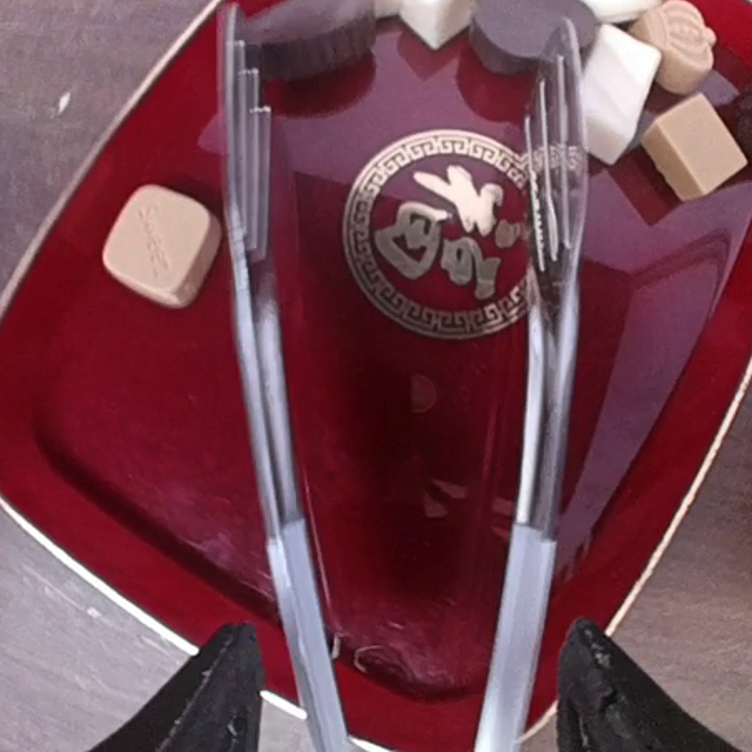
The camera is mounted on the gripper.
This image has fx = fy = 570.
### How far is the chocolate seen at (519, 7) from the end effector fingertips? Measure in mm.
151

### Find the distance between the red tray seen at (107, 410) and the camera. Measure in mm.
134

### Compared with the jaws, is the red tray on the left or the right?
left

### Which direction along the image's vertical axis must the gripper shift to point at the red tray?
up

